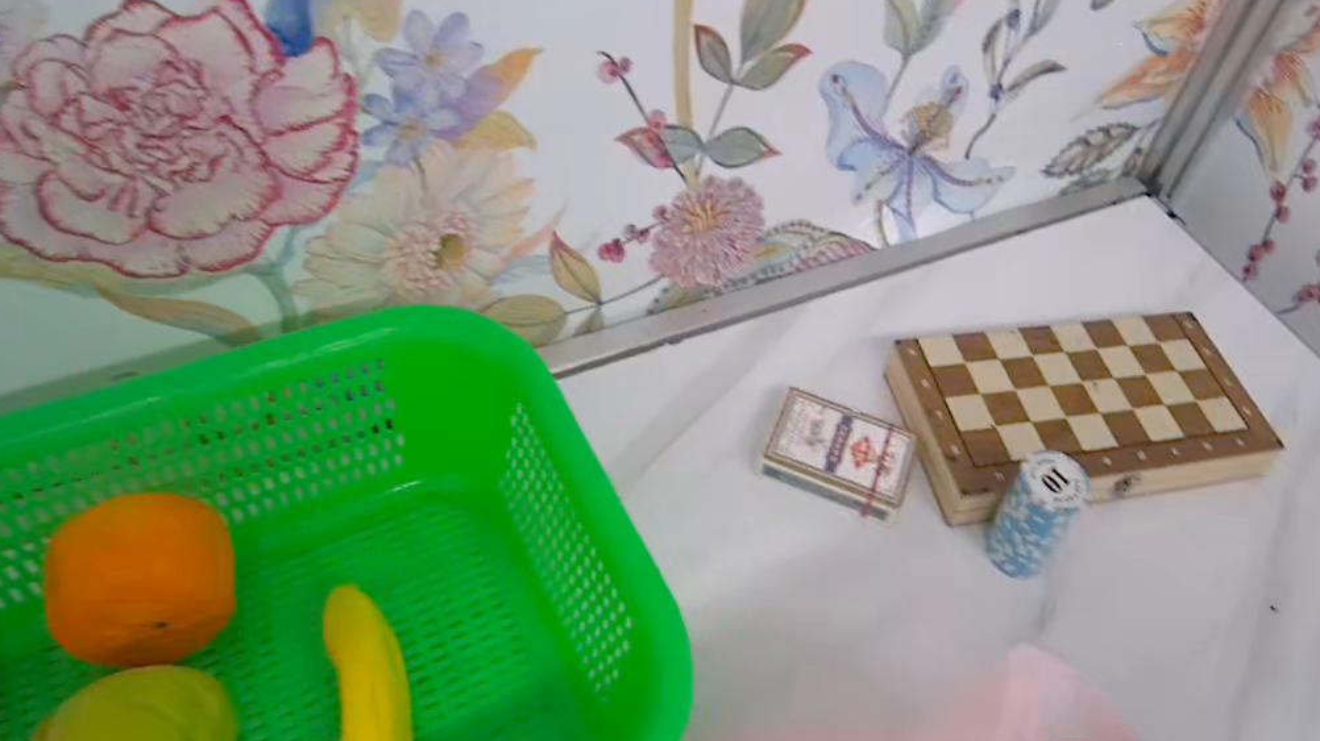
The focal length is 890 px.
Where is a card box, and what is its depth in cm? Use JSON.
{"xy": [839, 452], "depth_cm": 54.1}
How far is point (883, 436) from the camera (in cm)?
55.3
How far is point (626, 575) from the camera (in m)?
0.384
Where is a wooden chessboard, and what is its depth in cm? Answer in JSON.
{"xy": [1079, 396], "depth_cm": 58.5}
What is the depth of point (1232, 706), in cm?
50.5
